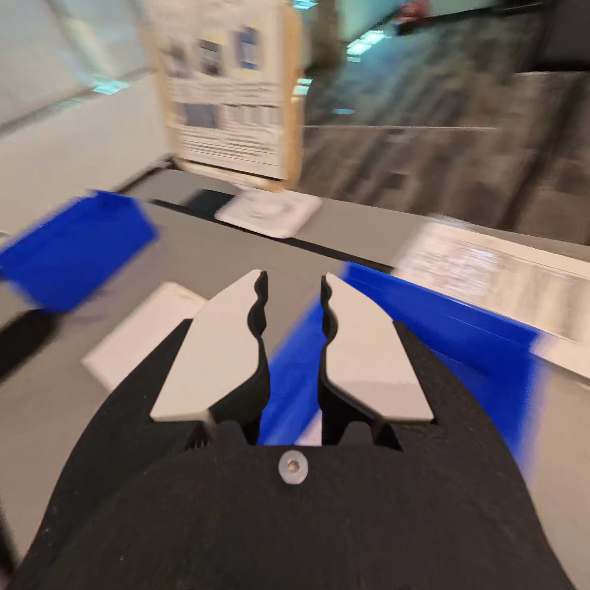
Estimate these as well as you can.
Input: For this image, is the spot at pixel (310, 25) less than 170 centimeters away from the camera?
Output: nope
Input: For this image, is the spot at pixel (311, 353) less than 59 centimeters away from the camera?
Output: yep
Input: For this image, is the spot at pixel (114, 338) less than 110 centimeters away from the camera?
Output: yep
